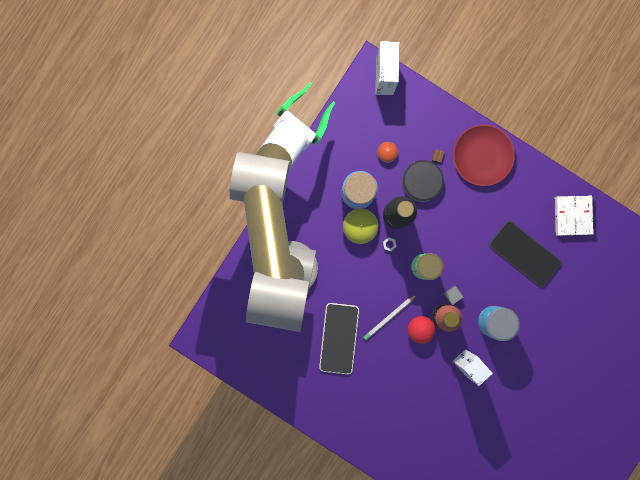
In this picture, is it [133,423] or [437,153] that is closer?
[437,153]

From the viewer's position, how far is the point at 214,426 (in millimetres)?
2985

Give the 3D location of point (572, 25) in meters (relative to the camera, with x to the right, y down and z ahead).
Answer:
(0.699, -0.594, 3.012)

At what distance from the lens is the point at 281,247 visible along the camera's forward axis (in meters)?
1.858

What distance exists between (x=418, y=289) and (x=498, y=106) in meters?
0.916

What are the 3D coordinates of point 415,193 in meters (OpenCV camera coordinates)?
(0.197, -0.096, 2.247)

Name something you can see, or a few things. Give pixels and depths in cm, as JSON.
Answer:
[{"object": "box", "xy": [472, 367], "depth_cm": 209.4}, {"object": "ball", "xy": [387, 152], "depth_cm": 224.1}]

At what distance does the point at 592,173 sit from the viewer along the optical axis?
3.002 metres

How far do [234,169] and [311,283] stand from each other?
0.422m

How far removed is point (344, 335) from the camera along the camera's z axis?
7.435ft

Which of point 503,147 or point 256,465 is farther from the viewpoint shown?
point 256,465

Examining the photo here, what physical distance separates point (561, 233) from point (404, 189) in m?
0.338

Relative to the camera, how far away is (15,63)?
3.011 meters

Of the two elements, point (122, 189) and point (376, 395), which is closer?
point (376, 395)

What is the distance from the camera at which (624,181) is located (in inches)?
118.15

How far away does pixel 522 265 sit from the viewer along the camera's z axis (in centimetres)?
226.9

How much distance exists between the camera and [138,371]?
2989mm

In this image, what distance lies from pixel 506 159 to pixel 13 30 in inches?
59.09
